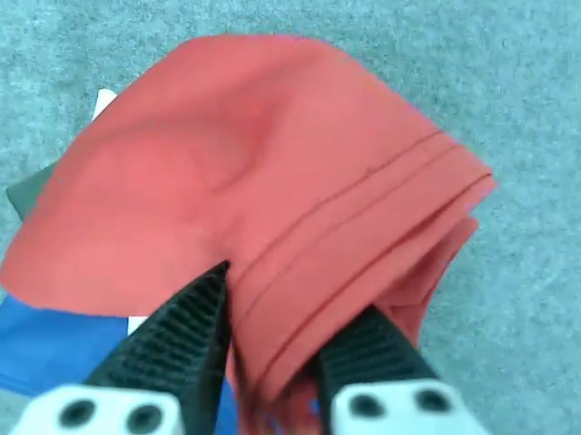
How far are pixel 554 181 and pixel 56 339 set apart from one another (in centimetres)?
35.1

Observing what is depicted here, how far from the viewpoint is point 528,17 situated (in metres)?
0.329

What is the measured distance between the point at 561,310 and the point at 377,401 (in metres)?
0.317

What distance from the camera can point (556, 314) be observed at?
0.319m

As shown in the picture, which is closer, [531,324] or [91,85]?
[91,85]

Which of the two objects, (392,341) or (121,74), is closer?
(392,341)

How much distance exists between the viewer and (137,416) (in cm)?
7.3

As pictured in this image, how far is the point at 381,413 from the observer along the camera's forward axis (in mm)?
74

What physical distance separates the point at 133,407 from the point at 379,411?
4.4cm

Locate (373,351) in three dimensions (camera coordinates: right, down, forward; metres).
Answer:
(0.020, 0.031, 0.093)

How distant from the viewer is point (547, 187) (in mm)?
324

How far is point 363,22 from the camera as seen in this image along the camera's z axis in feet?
0.987

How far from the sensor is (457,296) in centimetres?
30.5

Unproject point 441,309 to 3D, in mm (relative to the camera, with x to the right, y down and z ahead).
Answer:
(114, 71, 302)

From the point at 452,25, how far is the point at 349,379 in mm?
313

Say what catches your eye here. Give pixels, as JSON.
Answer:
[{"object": "red shirt", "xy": [226, 154]}]

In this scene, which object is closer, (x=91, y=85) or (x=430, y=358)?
(x=91, y=85)

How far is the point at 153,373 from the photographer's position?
0.280 ft
